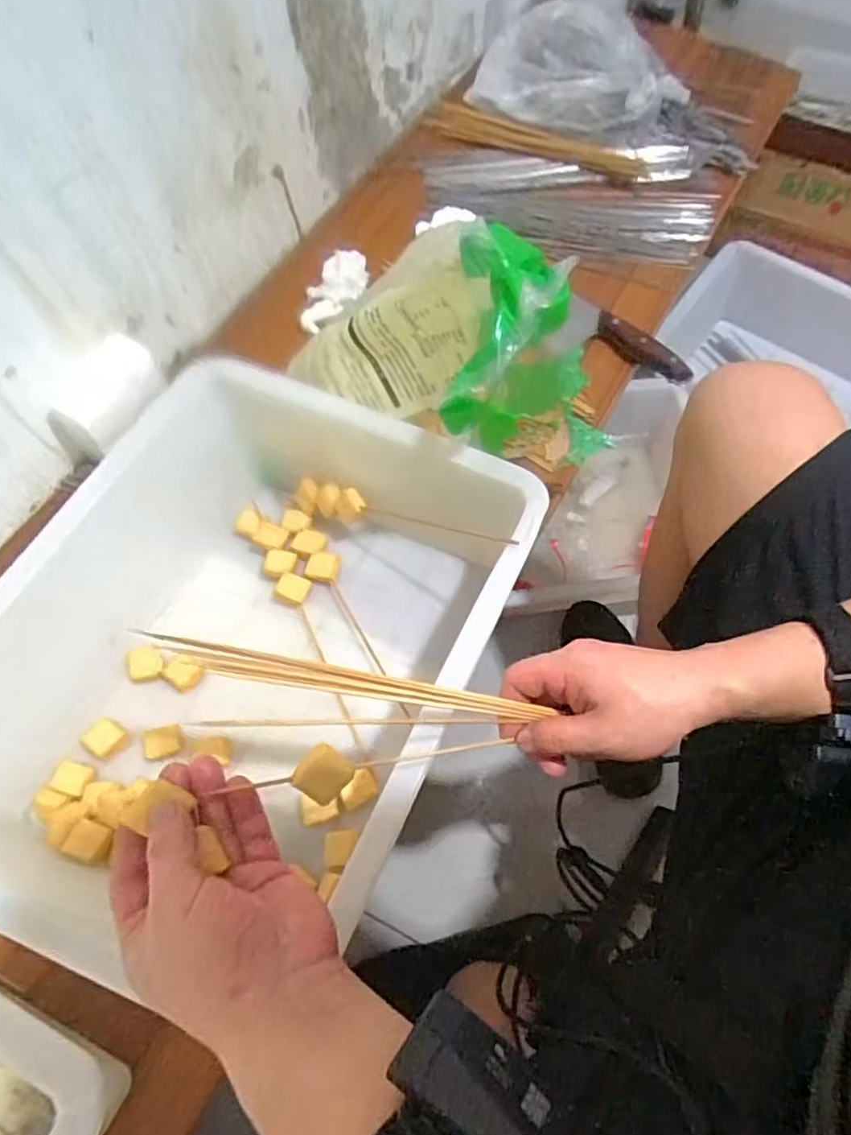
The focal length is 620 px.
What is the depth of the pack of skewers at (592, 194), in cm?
78.5
